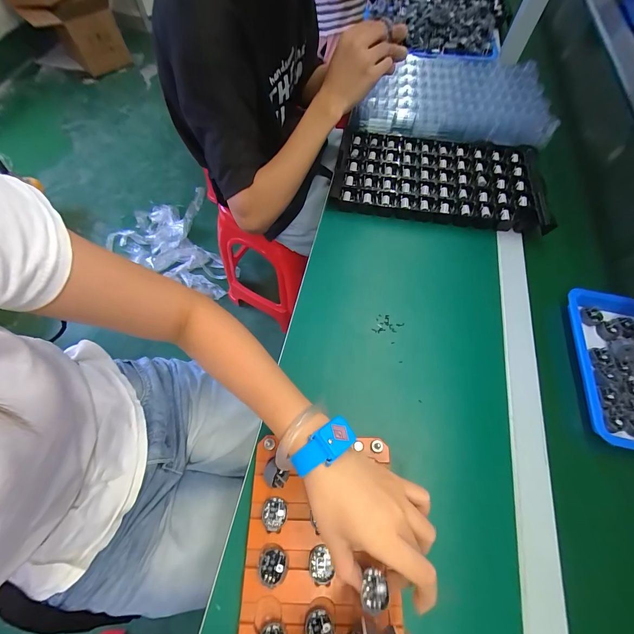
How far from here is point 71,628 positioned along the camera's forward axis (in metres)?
0.371

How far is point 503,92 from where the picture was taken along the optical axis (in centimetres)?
59.5

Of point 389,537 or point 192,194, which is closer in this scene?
point 389,537

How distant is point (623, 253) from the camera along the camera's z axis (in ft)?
3.073

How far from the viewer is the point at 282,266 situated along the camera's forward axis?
2.965ft

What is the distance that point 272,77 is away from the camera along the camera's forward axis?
527 millimetres

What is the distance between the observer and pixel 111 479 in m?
0.351

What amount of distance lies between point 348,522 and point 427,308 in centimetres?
29.4

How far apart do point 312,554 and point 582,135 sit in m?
1.861

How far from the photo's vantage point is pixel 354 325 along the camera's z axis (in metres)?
0.435

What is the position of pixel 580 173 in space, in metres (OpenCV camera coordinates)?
(1.253, -0.681, 1.436)

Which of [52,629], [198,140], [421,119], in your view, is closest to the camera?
[52,629]

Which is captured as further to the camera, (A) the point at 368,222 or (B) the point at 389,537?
(A) the point at 368,222

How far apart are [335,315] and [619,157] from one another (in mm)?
1696

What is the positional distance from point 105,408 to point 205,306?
0.199 meters

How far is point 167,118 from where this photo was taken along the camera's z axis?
1405mm

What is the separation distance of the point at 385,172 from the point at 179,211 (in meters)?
1.150

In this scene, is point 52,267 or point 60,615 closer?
point 52,267

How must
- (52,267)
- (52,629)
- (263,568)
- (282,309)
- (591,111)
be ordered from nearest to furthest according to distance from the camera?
(52,267) → (263,568) → (52,629) → (282,309) → (591,111)

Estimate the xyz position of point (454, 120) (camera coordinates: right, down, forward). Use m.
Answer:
(0.263, -0.375, 0.577)

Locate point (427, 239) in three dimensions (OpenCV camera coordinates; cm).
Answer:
(18.1, -12.7, 49.5)

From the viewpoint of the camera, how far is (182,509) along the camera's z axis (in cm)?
42.3

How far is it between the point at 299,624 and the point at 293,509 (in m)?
0.090
